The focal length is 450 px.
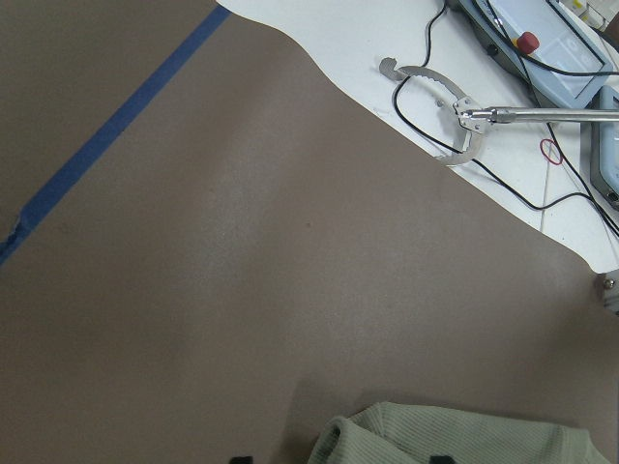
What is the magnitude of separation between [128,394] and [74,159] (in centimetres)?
11.9

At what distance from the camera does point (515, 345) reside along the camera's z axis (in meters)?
0.31

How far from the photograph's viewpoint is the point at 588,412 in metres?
0.32

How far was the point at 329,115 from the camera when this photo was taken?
1.040 ft

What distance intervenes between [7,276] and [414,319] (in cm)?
21.8

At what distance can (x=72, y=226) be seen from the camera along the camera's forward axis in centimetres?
21.5

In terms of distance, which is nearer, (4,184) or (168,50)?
(4,184)

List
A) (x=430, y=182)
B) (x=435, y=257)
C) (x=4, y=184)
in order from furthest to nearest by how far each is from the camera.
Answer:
(x=430, y=182)
(x=435, y=257)
(x=4, y=184)

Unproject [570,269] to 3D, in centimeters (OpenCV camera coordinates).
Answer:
(21.3, 2.8, 36.7)

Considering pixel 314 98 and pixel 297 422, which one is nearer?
pixel 297 422

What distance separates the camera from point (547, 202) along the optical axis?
0.58 meters

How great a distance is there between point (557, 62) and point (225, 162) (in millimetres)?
627

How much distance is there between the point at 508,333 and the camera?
1.022 ft

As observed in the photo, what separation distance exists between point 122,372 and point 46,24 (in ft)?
0.64

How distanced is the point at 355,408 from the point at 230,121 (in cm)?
18.3

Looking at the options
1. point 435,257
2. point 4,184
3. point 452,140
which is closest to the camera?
point 4,184

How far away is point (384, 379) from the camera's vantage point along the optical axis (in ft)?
0.84

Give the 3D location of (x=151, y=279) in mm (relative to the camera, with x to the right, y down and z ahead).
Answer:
(-78, 22, 222)

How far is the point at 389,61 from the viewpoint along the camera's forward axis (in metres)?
0.52

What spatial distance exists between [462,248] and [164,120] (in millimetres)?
218

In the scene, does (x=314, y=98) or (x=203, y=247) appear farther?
(x=314, y=98)

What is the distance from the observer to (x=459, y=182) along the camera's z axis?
0.35 meters

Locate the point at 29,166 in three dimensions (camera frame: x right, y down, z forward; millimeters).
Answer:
(-136, -33, 217)
